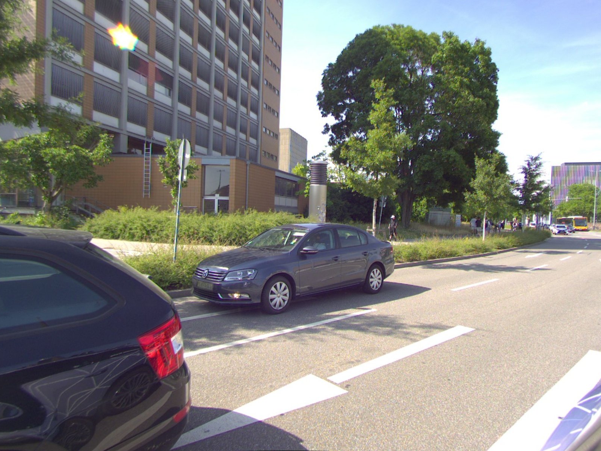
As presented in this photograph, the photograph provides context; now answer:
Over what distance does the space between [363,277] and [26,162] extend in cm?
2303

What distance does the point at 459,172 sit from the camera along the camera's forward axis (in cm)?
3044

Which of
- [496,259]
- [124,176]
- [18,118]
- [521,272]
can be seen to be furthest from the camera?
[124,176]

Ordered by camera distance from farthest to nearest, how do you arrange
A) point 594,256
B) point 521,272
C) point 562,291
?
point 594,256
point 521,272
point 562,291

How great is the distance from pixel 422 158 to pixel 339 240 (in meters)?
24.6

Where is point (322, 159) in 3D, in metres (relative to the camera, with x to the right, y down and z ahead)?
(1.41, -4.16, 24.67)

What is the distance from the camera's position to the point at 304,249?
658 cm

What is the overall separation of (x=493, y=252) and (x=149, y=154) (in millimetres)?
22160

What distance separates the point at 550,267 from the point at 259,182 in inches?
758

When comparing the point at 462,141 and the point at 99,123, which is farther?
the point at 462,141

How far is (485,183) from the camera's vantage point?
21.1m

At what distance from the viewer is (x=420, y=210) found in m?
69.4

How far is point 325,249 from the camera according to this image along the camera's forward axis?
6.94 meters

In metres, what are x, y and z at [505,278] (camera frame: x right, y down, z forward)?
(5.67, 1.41, 10.58)

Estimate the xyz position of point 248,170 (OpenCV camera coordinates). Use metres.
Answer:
(-3.67, -3.73, 26.30)

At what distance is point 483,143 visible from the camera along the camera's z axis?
102 feet

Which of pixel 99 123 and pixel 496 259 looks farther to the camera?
pixel 496 259

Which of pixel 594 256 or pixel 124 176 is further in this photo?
pixel 124 176

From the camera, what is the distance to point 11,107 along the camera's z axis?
5560 millimetres

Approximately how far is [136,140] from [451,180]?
1133 inches

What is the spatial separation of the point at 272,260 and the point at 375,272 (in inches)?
109

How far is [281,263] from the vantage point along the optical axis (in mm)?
6126

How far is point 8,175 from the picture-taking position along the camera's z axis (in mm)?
21024
